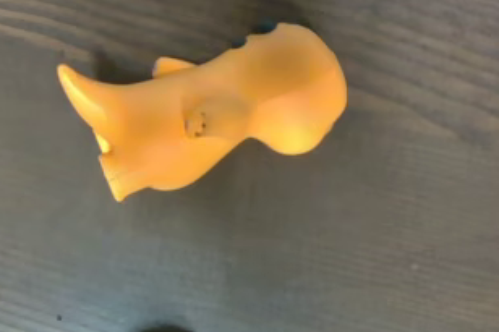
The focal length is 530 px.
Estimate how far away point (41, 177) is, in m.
0.32
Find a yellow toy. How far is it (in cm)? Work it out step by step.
Pixel: (264, 93)
Edge pixels: (94, 132), (345, 85)
Span in the image = √((345 − 94)² + (132 − 85)²) = 255 px
Real span ≈ 13.2 cm
Distance = focal length × real span / span in the image = 530 × 13.2 / 255 = 27.4 cm
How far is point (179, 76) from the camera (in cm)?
26.8
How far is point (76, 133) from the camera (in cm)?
31.8
